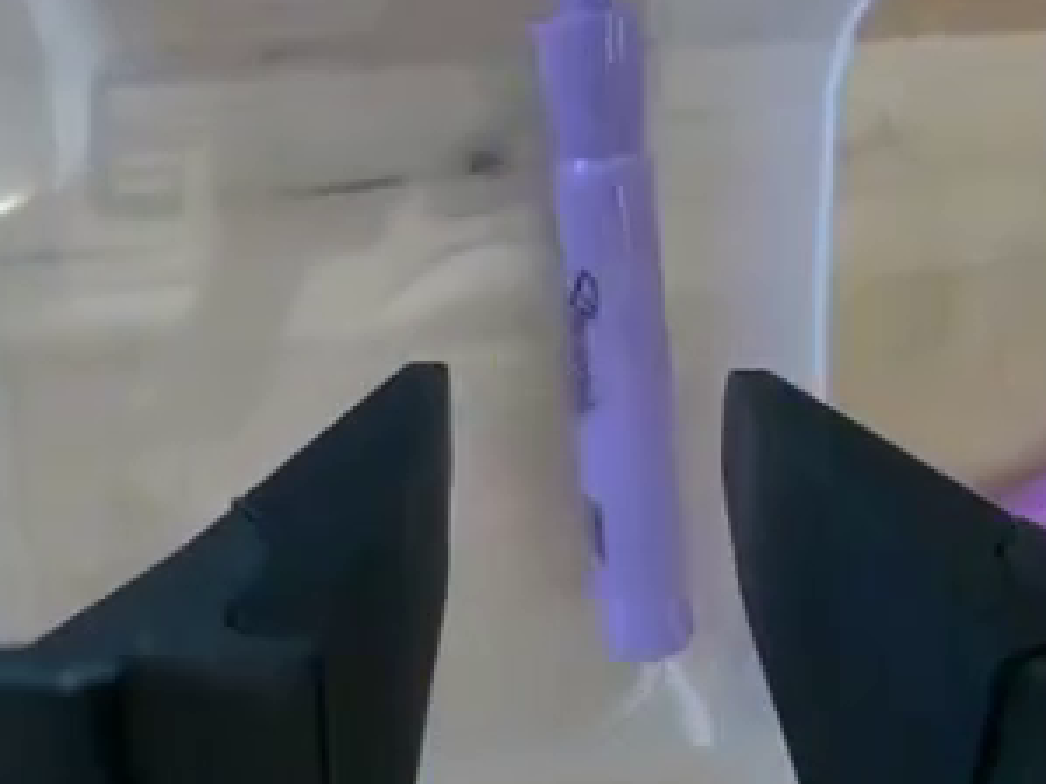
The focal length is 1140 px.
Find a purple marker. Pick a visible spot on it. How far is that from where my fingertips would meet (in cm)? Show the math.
Where the fingertips would meet: at (610, 429), depth ≈ 11.0 cm
Purple marker: at (585, 40), depth ≈ 18.7 cm
Ahead = object depth - fingertip depth = 18.7 - 11.0 = 7.7 cm
Right of the fingertips ≈ 0.3 cm
Down from the fingertips ≈ -5.0 cm
Distance = √(ahead² + right² + down²) = √(7.7² + 0.3² + (-5.0)²) = 9.2 cm
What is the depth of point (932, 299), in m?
0.219
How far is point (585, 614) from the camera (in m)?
0.223
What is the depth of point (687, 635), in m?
0.205
